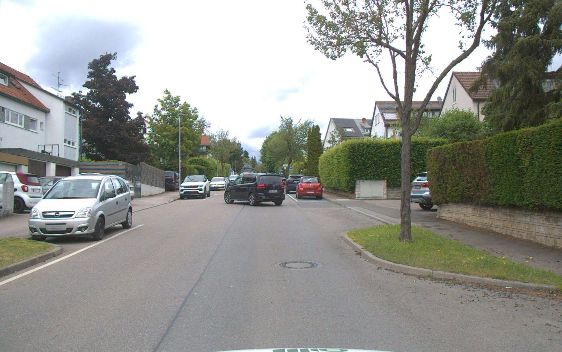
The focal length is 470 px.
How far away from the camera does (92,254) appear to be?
9963 mm

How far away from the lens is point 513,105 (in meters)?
14.0

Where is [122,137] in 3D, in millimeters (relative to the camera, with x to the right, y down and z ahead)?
(-15977, -3338, 46188)

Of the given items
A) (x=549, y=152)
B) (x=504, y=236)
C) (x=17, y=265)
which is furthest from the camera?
(x=504, y=236)

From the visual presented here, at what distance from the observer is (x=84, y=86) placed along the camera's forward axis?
48627 millimetres

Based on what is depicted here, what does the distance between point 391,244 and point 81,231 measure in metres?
7.32

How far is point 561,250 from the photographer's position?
30.3 feet

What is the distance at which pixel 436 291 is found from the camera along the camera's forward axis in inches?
250

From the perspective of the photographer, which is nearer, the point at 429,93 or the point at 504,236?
the point at 429,93

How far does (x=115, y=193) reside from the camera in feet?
42.1

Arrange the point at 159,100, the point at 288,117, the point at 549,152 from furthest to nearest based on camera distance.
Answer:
the point at 288,117, the point at 159,100, the point at 549,152

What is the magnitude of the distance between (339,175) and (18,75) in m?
29.6

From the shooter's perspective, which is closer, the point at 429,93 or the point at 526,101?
the point at 429,93

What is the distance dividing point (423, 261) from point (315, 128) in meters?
53.0

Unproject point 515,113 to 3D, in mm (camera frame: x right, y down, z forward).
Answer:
(7000, -1739, 14369)

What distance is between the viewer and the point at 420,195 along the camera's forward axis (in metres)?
19.6

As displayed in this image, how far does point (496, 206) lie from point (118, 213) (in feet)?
33.9

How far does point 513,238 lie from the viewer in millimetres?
10859

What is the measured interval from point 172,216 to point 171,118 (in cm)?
3714

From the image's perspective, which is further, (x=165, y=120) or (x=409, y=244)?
(x=165, y=120)

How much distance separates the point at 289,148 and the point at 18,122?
114ft

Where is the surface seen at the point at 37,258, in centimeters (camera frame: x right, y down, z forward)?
(-469, 155, 896)

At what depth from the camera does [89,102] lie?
48595mm
